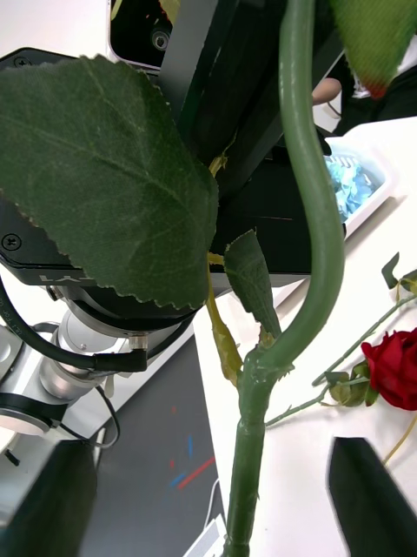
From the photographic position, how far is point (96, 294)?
13.2 cm

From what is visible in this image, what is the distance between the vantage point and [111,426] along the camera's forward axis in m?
2.90

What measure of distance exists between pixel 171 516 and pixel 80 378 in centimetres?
166.1

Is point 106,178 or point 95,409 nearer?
point 106,178

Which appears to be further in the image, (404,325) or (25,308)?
(25,308)

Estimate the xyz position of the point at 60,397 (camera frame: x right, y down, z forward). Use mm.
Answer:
(-171, 140, 405)

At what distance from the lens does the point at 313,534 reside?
0.35 metres

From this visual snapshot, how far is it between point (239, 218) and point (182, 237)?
0.175ft

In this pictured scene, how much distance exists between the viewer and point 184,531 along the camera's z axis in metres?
1.52

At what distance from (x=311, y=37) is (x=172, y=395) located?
99.63 inches

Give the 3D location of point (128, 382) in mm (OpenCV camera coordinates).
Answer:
(-643, 869, 2888)

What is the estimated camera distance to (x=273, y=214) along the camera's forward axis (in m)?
0.12

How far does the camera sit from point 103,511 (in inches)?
84.37

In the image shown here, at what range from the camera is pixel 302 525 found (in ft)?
1.21

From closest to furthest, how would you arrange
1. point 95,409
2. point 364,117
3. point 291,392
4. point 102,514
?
point 291,392 → point 364,117 → point 102,514 → point 95,409

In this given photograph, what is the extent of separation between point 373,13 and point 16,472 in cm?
331.0

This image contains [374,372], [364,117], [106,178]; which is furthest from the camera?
[364,117]

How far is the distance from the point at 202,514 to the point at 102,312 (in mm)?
1699

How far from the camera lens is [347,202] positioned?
0.63 meters

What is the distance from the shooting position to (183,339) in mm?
2814

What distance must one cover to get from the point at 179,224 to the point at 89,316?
0.11m

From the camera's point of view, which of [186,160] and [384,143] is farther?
[384,143]

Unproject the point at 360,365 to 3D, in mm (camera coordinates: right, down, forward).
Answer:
(179, 98, 387)
